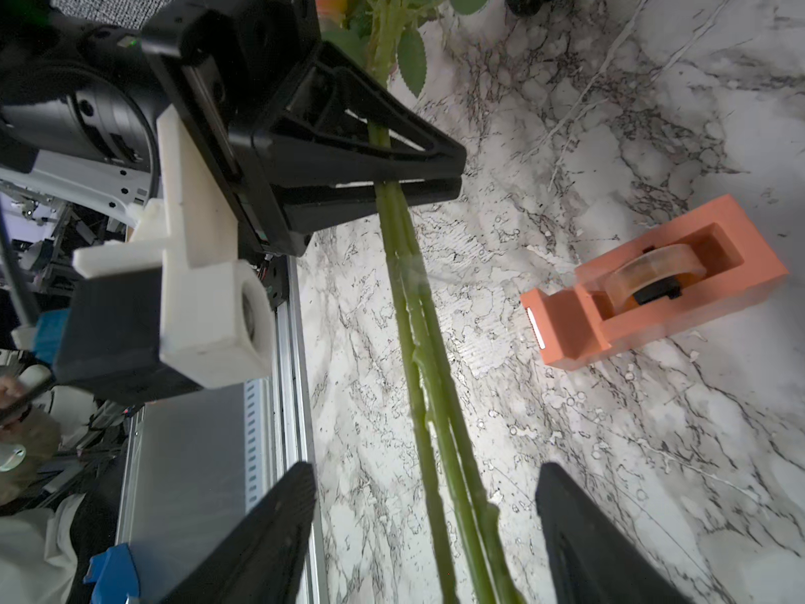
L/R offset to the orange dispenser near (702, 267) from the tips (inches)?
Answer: Right by 5.3 inches.
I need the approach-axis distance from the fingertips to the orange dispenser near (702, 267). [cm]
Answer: 9.2 centimetres.
